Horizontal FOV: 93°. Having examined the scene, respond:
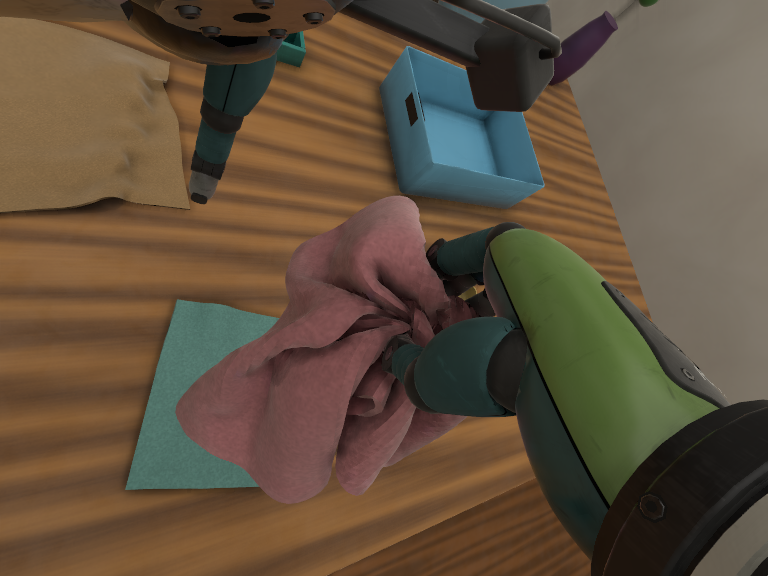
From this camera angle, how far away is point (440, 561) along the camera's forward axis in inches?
50.46

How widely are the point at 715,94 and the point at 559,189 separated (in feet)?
2.978

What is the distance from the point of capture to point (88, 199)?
40.4cm

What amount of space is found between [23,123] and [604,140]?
1921 millimetres

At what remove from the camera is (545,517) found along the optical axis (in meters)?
1.584

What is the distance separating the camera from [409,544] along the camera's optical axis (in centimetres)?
124.3

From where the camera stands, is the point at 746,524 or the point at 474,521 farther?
the point at 474,521

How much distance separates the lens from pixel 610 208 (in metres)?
1.107

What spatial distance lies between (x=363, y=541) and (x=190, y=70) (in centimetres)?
68.6

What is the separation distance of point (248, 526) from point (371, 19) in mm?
474

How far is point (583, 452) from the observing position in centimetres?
6.8

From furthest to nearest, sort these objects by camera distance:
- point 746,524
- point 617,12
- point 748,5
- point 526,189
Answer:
1. point 617,12
2. point 748,5
3. point 526,189
4. point 746,524

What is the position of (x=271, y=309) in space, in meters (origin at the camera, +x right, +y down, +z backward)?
(-0.150, 0.029, -0.486)

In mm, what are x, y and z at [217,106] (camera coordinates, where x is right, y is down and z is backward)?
(-85, -93, -186)

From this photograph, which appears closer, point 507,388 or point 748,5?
point 507,388

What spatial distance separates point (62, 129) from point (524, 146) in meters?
0.775

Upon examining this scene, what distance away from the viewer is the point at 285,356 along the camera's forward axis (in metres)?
0.218

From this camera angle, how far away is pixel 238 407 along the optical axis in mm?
237

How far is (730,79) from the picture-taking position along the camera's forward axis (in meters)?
1.281

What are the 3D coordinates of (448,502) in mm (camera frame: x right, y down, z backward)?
(95, 315, -536)

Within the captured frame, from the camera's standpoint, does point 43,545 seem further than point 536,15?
Yes

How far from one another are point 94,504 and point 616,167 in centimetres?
194.5

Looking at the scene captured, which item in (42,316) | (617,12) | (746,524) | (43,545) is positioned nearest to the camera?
(746,524)
